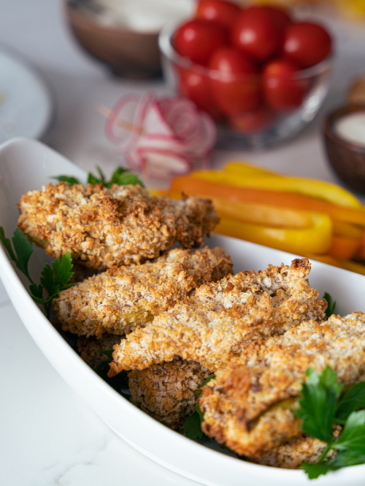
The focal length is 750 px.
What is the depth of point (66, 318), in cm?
30.6
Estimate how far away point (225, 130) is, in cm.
49.2
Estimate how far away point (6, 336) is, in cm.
34.2
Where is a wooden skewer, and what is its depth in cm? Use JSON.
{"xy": [119, 120], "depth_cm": 48.0}
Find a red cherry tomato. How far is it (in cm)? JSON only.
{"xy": [233, 81], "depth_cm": 45.4}
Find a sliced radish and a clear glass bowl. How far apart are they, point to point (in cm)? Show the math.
Sliced radish: at (161, 135), depth ~ 45.5 cm
Clear glass bowl: at (246, 98), depth ~ 46.1 cm
Difference in the image plane ~ 5.7 cm
Depth difference = 46.1 - 45.5 = 0.6 cm
Straight-line distance = sqrt(difference in the image plane**2 + depth difference**2) = sqrt(5.7**2 + 0.6**2) = 5.7 cm
